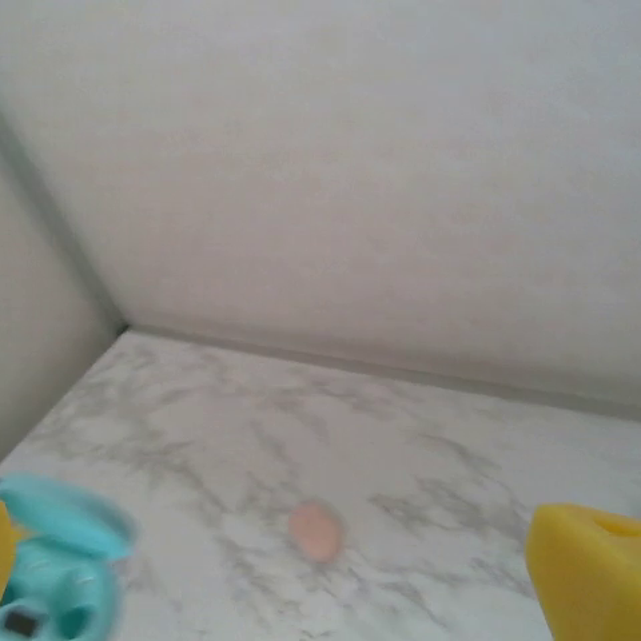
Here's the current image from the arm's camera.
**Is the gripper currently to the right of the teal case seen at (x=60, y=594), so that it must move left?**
Yes.

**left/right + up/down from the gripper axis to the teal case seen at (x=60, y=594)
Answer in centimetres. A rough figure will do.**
8 to the left and 10 down

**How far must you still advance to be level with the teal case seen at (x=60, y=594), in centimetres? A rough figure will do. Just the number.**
6

